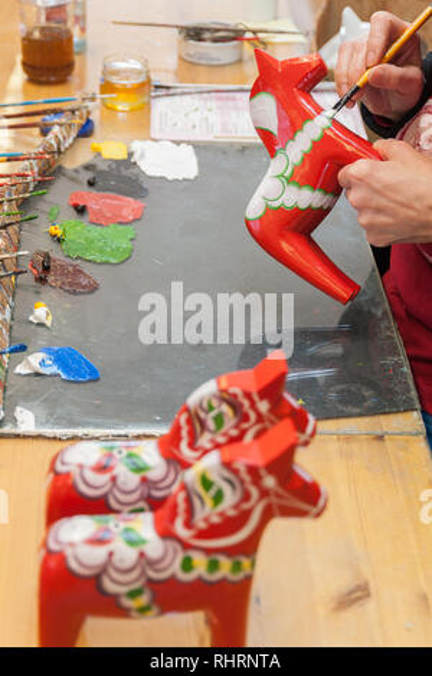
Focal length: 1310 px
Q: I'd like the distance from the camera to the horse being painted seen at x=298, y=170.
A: Around 100.3 cm
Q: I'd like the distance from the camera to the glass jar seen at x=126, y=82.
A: Around 129.5 cm
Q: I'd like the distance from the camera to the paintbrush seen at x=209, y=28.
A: Around 141.1 cm
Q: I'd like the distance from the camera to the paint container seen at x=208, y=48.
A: Around 139.4 cm
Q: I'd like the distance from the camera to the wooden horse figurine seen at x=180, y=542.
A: Around 77.0 cm
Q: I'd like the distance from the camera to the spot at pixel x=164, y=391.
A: Around 96.4 cm
